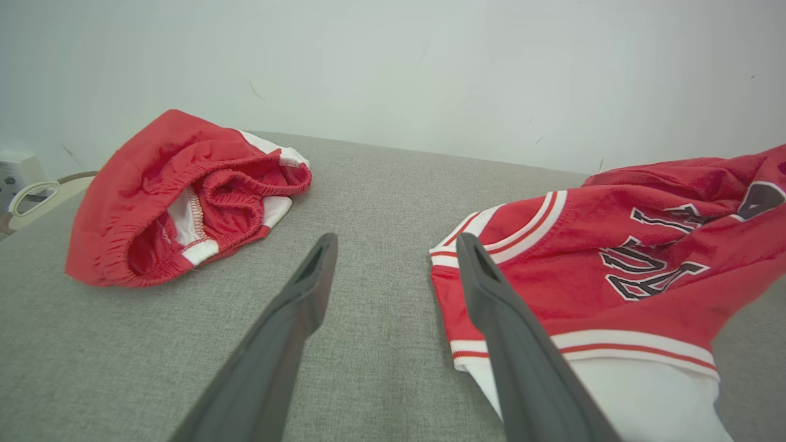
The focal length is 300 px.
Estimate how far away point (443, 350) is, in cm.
16.7
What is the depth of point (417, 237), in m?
0.239
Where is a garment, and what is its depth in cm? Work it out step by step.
Location: (189, 191)
Edges: (115, 153), (229, 255)
Span in pixels = sqrt((229 - 115)^2 + (255 - 153)^2) = 153 px
Actual span ≈ 10.6 cm
Distance = focal length * actual span / span in pixels = 300 * 10.6 / 153 = 20.8 cm
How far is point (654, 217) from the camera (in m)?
0.217
